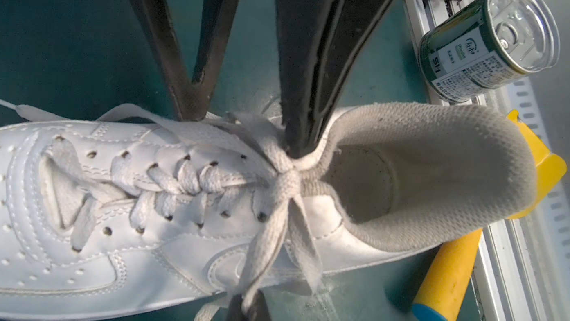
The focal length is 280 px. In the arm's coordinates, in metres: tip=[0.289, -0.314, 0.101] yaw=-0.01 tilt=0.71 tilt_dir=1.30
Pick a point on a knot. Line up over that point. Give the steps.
Knot: pixel (288, 173)
Going straight down, the gripper lands at: (230, 286)
Offset right in the picture ≈ 0.014 m
Offset up in the picture ≈ 0.041 m
Picture right, in the arm's axes = (cos(yaw), sin(yaw)) = (cos(-0.01), sin(-0.01)) = (1.000, -0.010)
Picture up, in the arm's axes = (-sin(yaw), cos(yaw)) = (0.010, 1.000)
Move = offset right · picture right + offset up · picture up = 0.014 · (1.000, -0.010) + 0.041 · (0.010, 1.000) = (0.014, 0.041) m
New position = tip + move = (0.289, -0.314) + (0.014, 0.041) = (0.303, -0.273) m
Distance to move = √(0.014² + 0.041²) = 0.043 m
Lined up before moving (within 0.02 m)? 0.043 ≥ 0.02, so no
